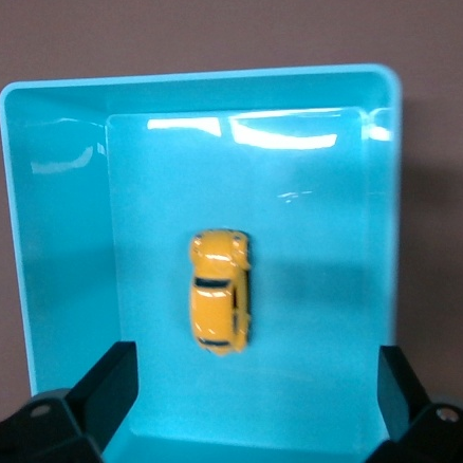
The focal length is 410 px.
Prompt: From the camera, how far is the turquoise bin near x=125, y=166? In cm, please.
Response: 34.9 cm

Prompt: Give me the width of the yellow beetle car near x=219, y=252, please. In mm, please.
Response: 46 mm

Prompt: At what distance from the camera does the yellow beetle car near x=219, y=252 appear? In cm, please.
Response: 32.7 cm

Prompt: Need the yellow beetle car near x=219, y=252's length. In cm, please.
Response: 10.4 cm

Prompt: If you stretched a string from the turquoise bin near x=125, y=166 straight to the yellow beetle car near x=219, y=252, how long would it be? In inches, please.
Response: 4.4 in

